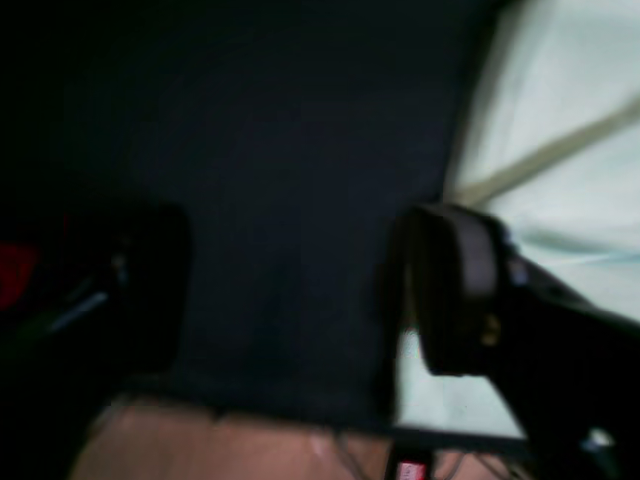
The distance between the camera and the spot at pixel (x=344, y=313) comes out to 0.203 metres.
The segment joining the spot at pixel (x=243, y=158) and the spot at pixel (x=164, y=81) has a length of 0.055 metres.
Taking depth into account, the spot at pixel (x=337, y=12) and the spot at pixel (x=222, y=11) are 0.057 metres apart.
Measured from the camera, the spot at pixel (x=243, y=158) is 0.200 metres away.
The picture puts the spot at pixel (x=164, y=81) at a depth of 0.200 metres.
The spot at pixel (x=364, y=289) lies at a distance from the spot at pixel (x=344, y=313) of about 0.016 metres.
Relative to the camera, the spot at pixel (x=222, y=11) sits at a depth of 0.199 metres.
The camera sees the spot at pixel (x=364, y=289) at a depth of 0.203 metres.
